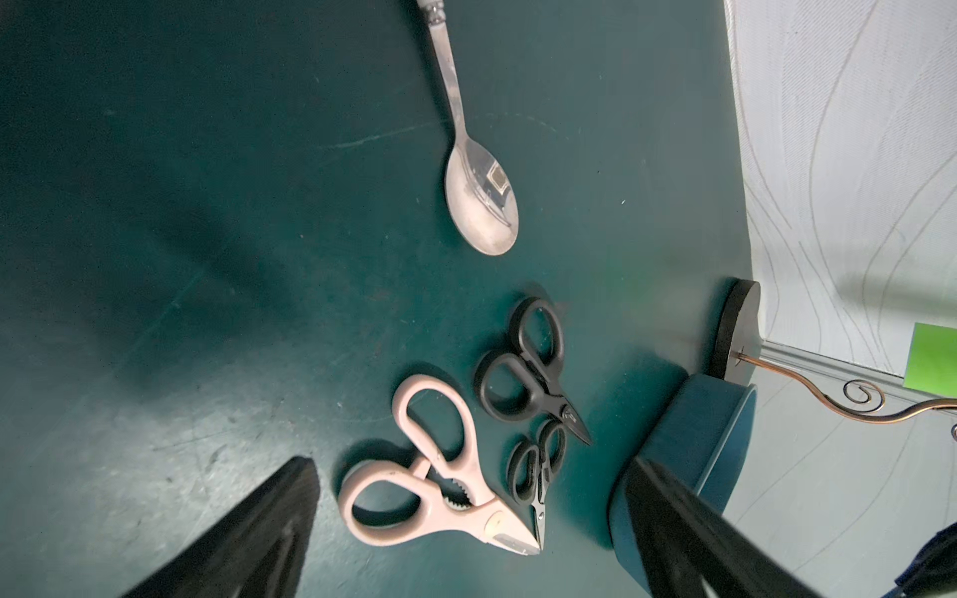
> How long is a straight line from the fingertips to the metal spoon at <481, 207> (centimeters)? Leave out the unit.
10.1
